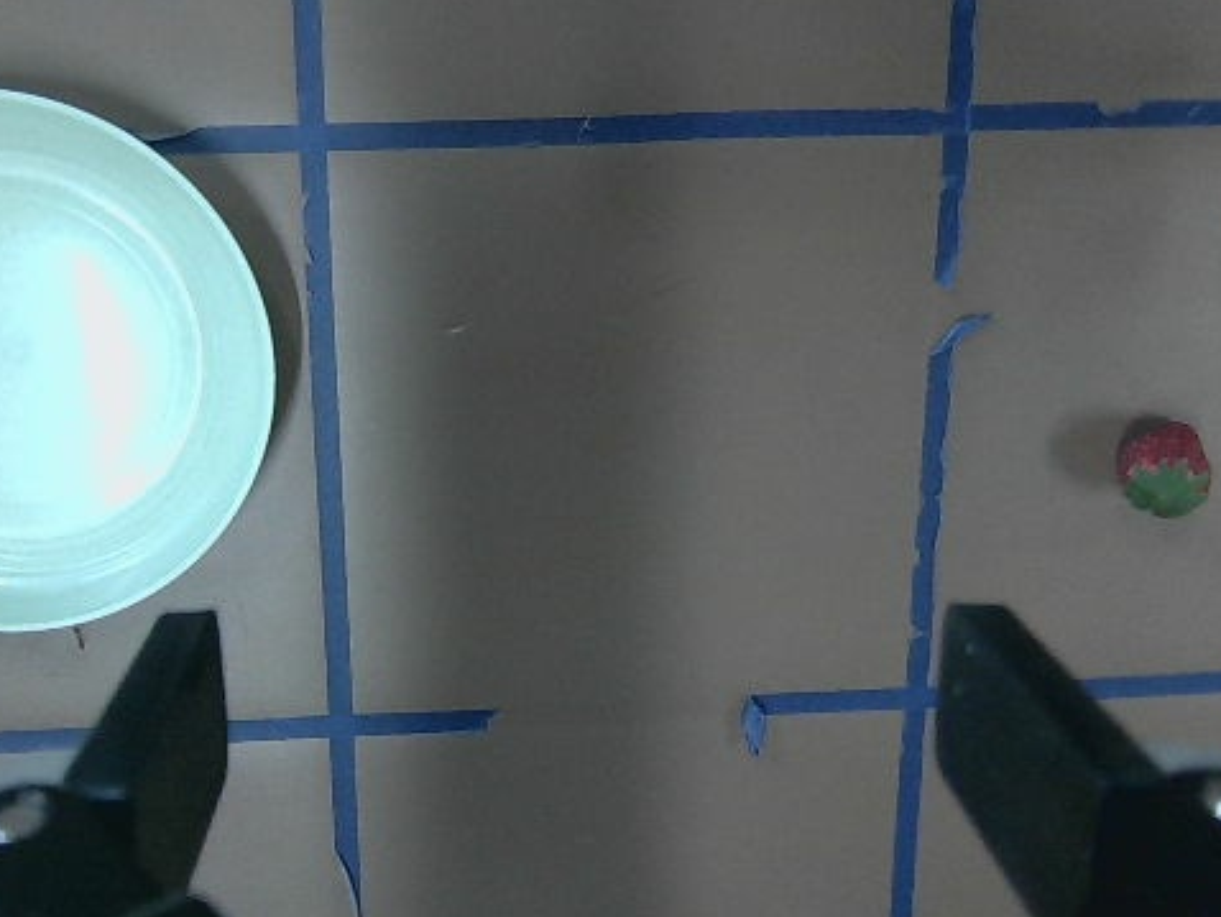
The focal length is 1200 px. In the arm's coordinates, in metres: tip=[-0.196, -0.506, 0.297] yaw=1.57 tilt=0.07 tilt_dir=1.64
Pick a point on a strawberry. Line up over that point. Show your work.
Strawberry: pixel (1163, 466)
Where the gripper would land: (486, 294)
Offset right in the image ≈ 0.255 m
Offset up in the image ≈ -0.068 m
Image right, in the arm's axes = (cos(yaw), sin(yaw)) = (cos(1.57), sin(1.57)) = (0.001, 1.000)
Image up, in the arm's axes = (-sin(yaw), cos(yaw)) = (-1.000, 0.001)
Move = offset right × image right + offset up × image up = 0.255 × (0.001, 1.000) + (-0.068) × (-1.000, 0.001) = (0.068, 0.255) m
Target = tip + move = (-0.196, -0.506) + (0.068, 0.255) = (-0.128, -0.251) m
Length of the move = √(0.068² + 0.255²) = 0.264 m
Lined up before the move (within 0.02 m)? 0.264 ≥ 0.02, so no
